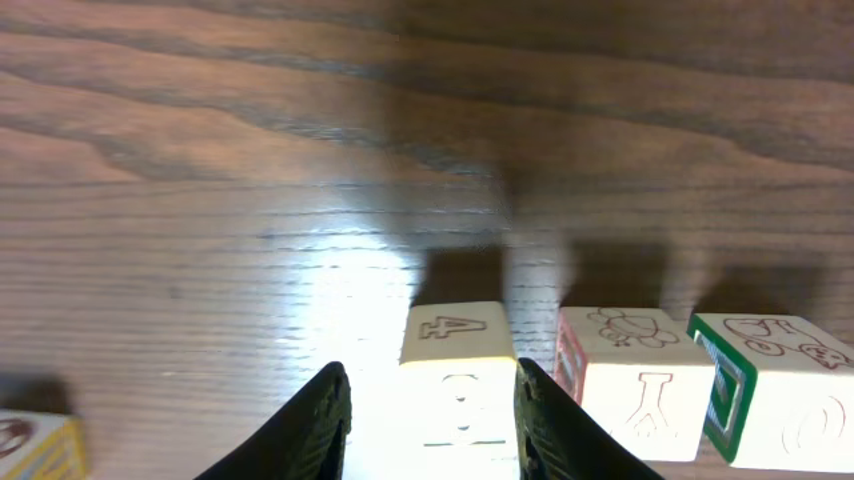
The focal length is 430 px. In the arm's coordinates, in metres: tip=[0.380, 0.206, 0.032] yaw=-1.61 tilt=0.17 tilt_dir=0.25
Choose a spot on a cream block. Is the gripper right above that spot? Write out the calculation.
Cream block: at (458, 339)
Spot straight below the gripper: (424, 369)
Gap right in the image ≈ 0.009 m
Gap up in the image ≈ 0.003 m
Image right, in the arm's axes = (cos(yaw), sin(yaw)) = (cos(-1.61), sin(-1.61)) = (-0.039, -0.999)
Image up, in the arm's axes = (-sin(yaw), cos(yaw)) = (0.999, -0.039)
Move = gap right × image right + gap up × image up = 0.009 × (-0.039, -0.999) + 0.003 × (0.999, -0.039) = (0.003, -0.009) m
Target = tip + move = (0.380, 0.206) + (0.003, -0.009) = (0.383, 0.197) m
Length of the move = √(0.003² + (-0.009)²) = 0.009 m
Lined up (within 0.02 m)? 0.009 < 0.02, so yes
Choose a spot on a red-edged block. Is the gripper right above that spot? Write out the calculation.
Red-edged block: at (634, 367)
Spot straight below the gripper: (424, 369)
Gap right in the image ≈ 0.050 m
Gap up in the image ≈ 0.002 m
Image right, in the arm's axes = (cos(yaw), sin(yaw)) = (cos(-1.61), sin(-1.61)) = (-0.039, -0.999)
Image up, in the arm's axes = (-sin(yaw), cos(yaw)) = (0.999, -0.039)
Move = gap right × image right + gap up × image up = 0.050 × (-0.039, -0.999) + 0.002 × (0.999, -0.039) = (0.000, -0.050) m
Target = tip + move = (0.380, 0.206) + (0.000, -0.050) = (0.380, 0.156) m
Length of the move = √(0.000² + (-0.050)²) = 0.050 m
Lined up (within 0.02 m)? 0.050 ≥ 0.02, so no
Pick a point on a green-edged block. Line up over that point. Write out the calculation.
Green-edged block: at (773, 380)
Spot straight below the gripper: (424, 369)
Gap right in the image ≈ 0.082 m
Gap up in the image ≈ 0.000 m
Image right, in the arm's axes = (cos(yaw), sin(yaw)) = (cos(-1.61), sin(-1.61)) = (-0.039, -0.999)
Image up, in the arm's axes = (-sin(yaw), cos(yaw)) = (0.999, -0.039)
Move = gap right × image right + gap up × image up = 0.082 × (-0.039, -0.999) + 0.000 × (0.999, -0.039) = (-0.003, -0.082) m
Target = tip + move = (0.380, 0.206) + (-0.003, -0.082) = (0.377, 0.124) m
Length of the move = √((-0.003)² + (-0.082)²) = 0.082 m
Lined up before moving (within 0.02 m)? 0.082 ≥ 0.02, so no
